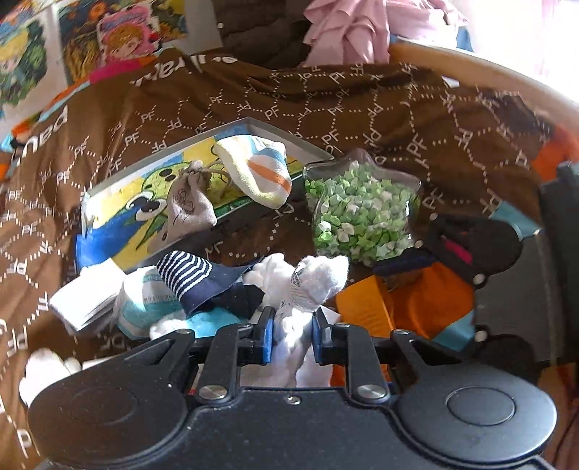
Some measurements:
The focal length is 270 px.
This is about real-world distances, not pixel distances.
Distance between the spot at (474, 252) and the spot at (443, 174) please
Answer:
Approximately 0.187 m.
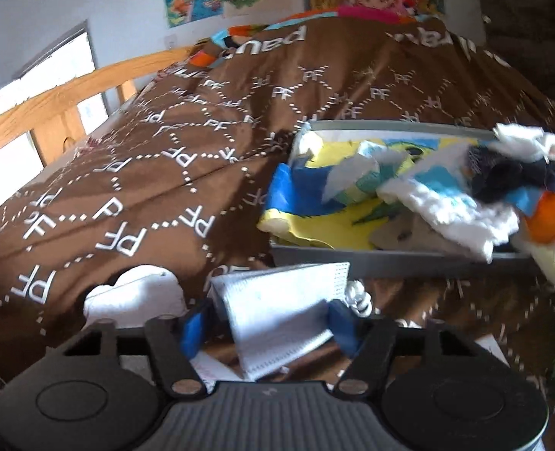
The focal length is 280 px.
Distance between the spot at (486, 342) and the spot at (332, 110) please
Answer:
Approximately 0.397 m.
